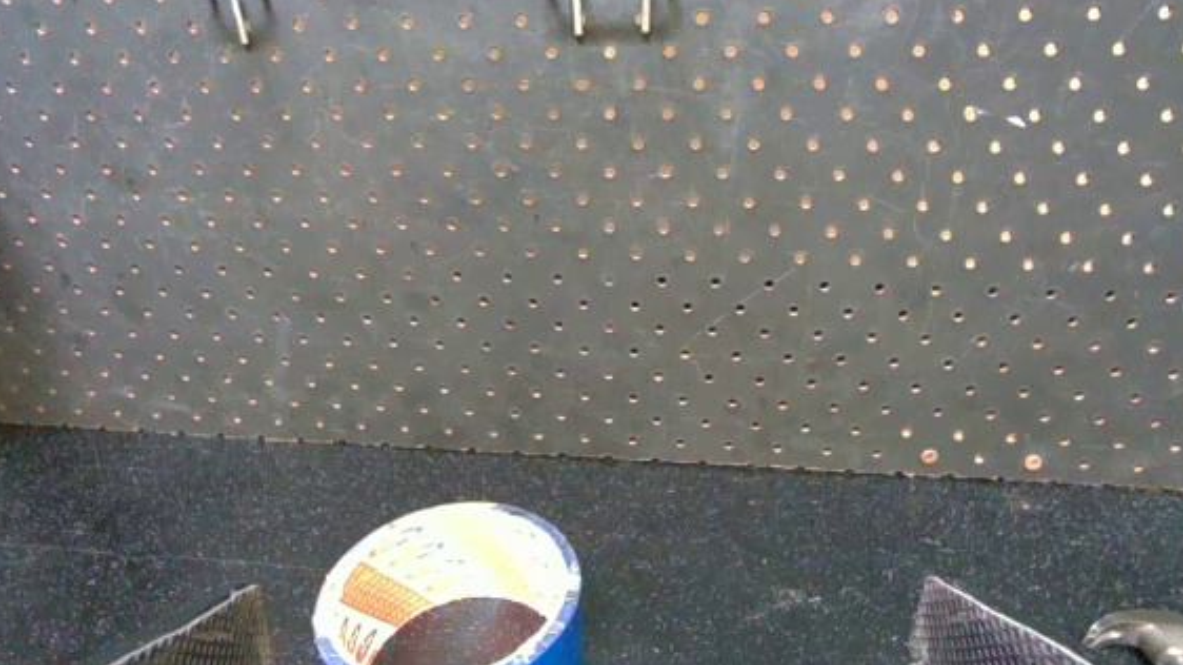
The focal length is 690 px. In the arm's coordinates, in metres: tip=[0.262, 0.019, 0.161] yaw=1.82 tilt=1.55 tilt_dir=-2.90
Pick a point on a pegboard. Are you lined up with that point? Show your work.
Pegboard: pixel (828, 234)
Where the gripper would land if lowered straight down: below the image
Offset right in the image ≈ 0.104 m
Offset up in the image ≈ 0.237 m
Image right, in the arm's axes = (cos(yaw), sin(yaw)) = (cos(1.82), sin(1.82)) = (-0.247, 0.969)
Image up, in the arm's axes = (-sin(yaw), cos(yaw)) = (-0.969, -0.247)
Move = offset right × image right + offset up × image up = 0.104 × (-0.247, 0.969) + 0.237 × (-0.969, -0.247) = (-0.255, 0.042) m
Target = tip + move = (0.262, 0.019) + (-0.255, 0.042) = (0.007, 0.061) m
Distance to move = √((-0.255)² + 0.042²) = 0.258 m
Lined up (within 0.02 m)? 0.258 ≥ 0.02, so no
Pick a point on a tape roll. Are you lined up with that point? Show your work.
Tape roll: pixel (449, 607)
Where the gripper would land if lowered straight down: below the image
Offset right in the image ≈ -0.065 m
Offset up in the image ≈ 0.133 m
Image right, in the arm's axes = (cos(yaw), sin(yaw)) = (cos(1.82), sin(1.82)) = (-0.247, 0.969)
Image up, in the arm's axes = (-sin(yaw), cos(yaw)) = (-0.969, -0.247)
Move = offset right × image right + offset up × image up = -0.065 × (-0.247, 0.969) + 0.133 × (-0.969, -0.247) = (-0.113, -0.096) m
Target = tip + move = (0.262, 0.019) + (-0.113, -0.096) = (0.149, -0.077) m
Distance to move = √((-0.113)² + (-0.096)²) = 0.148 m
Lined up (within 0.02 m)? 0.148 ≥ 0.02, so no
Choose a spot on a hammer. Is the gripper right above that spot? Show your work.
Hammer: pixel (1177, 645)
Where the gripper would land if lowered straight down: below the image
Offset right in the image ≈ 0.217 m
Offset up in the image ≈ 0.108 m
Image right, in the arm's axes = (cos(yaw), sin(yaw)) = (cos(1.82), sin(1.82)) = (-0.247, 0.969)
Image up, in the arm's axes = (-sin(yaw), cos(yaw)) = (-0.969, -0.247)
Move = offset right × image right + offset up × image up = 0.217 × (-0.247, 0.969) + 0.108 × (-0.969, -0.247) = (-0.158, 0.184) m
Target = tip + move = (0.262, 0.019) + (-0.158, 0.184) = (0.104, 0.203) m
Distance to move = √((-0.158)² + 0.184²) = 0.243 m
Lined up (within 0.02 m)? 0.243 ≥ 0.02, so no
